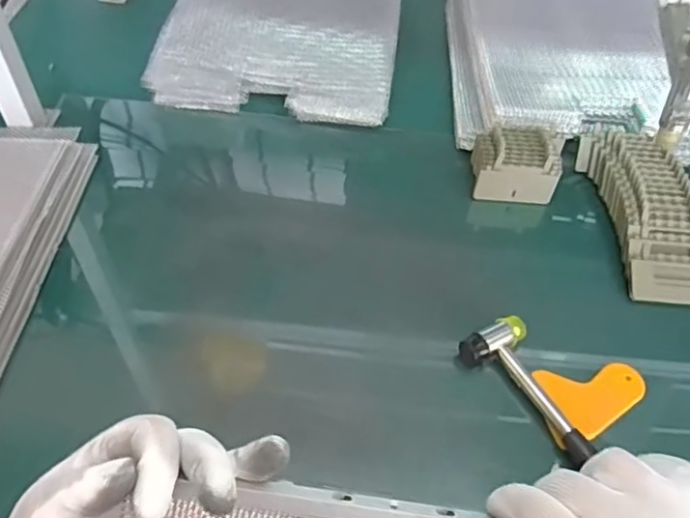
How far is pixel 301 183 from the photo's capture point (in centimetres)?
131.3

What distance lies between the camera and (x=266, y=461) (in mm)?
276

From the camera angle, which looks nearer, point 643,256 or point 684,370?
point 643,256

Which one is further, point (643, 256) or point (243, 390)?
point (243, 390)

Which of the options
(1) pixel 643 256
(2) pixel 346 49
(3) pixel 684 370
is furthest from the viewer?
(3) pixel 684 370

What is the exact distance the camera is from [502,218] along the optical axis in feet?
2.23

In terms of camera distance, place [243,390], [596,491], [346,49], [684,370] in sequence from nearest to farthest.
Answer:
[596,491] < [346,49] < [684,370] < [243,390]

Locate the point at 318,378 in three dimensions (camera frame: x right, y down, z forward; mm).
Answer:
(-51, 229, 1141)

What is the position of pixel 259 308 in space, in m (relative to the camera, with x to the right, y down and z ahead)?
(-0.161, 0.093, 1.118)

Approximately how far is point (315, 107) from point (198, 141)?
0.42 metres

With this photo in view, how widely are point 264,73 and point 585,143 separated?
38.4 cm

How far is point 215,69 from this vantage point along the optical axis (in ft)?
2.28

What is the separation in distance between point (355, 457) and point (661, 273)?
2.368 ft

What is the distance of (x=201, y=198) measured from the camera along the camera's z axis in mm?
1073

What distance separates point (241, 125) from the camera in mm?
734

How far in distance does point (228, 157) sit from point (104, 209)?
0.997 feet

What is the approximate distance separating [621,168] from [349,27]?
1.219ft

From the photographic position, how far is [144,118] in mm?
1083

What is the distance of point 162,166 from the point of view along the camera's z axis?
3.498 ft

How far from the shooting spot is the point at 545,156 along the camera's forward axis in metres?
0.64

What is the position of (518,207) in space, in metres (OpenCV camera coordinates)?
(0.194, -0.058, 0.665)

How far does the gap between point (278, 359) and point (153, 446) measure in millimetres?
867

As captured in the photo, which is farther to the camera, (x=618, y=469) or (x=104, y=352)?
(x=104, y=352)
